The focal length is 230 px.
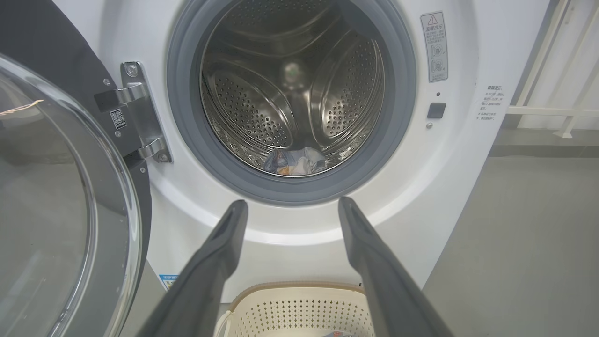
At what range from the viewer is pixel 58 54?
0.186 metres

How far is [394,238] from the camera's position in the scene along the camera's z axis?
419mm

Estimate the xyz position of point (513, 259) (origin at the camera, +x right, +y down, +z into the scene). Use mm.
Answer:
(606, 270, 619)

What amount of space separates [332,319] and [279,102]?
52.0 cm

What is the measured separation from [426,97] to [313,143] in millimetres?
394

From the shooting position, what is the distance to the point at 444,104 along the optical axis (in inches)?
12.34

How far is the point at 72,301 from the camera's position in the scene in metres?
0.204

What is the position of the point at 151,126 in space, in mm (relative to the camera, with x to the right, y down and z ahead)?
(-197, -51, 306)

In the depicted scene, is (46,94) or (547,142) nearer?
(46,94)

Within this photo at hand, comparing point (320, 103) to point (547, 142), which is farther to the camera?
point (547, 142)

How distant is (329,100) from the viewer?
2.067 ft

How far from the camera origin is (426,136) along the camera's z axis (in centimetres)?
33.8

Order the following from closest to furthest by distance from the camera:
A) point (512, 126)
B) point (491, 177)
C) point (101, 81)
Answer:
point (101, 81), point (491, 177), point (512, 126)

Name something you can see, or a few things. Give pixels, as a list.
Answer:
- big round door (61, 178)

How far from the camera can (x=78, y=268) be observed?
0.712ft

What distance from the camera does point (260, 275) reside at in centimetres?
46.2

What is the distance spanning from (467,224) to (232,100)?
2.727ft

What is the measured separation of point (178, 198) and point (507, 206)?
1066 mm
